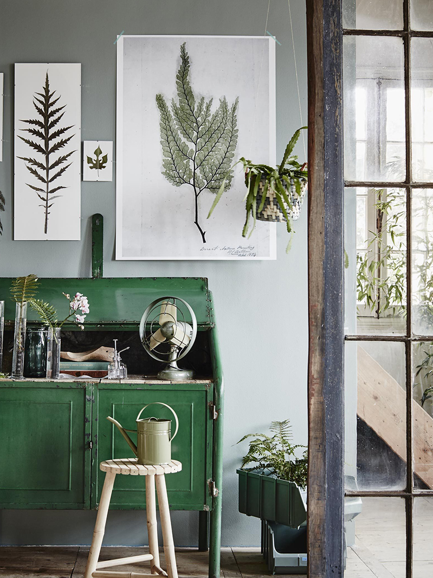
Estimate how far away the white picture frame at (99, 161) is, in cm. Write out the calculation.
Opposite edges: (97, 141), (97, 180)
Physical size ≈ 21.7 cm
Size in the image = 180 - 141 = 39 px
Focal length ≈ 630 px
Depth = focal length * physical size / size in the image = 630 * 21.7 / 39 = 350.5 cm
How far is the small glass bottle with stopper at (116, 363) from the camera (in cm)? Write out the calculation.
Opposite edges: (116, 339), (114, 379)
Physical size ≈ 19.3 cm
Size in the image = sqrt((116 - 114)^2 + (379 - 339)^2) = 40 px
Depth = focal length * physical size / size in the image = 630 * 19.3 / 40 = 304.0 cm
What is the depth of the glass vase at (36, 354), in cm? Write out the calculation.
Opposite edges: (36, 326), (34, 377)
Physical size ≈ 24.9 cm
Size in the image = sqrt((36 - 34)^2 + (377 - 326)^2) = 51 px
Depth = focal length * physical size / size in the image = 630 * 24.9 / 51 = 307.6 cm
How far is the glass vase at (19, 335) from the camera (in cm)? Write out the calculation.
Opposite edges: (21, 302), (16, 378)
Physical size ≈ 37.3 cm
Size in the image = sqrt((21 - 16)^2 + (378 - 302)^2) = 76 px
Depth = focal length * physical size / size in the image = 630 * 37.3 / 76 = 309.2 cm
